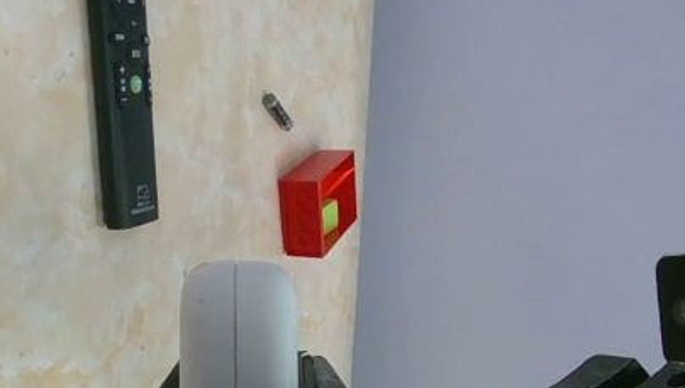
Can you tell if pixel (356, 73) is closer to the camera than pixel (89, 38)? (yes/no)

no

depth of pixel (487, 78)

That's 0.831 metres.

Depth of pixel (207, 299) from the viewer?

I'd estimate 0.102 metres.

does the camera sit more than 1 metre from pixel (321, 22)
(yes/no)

no

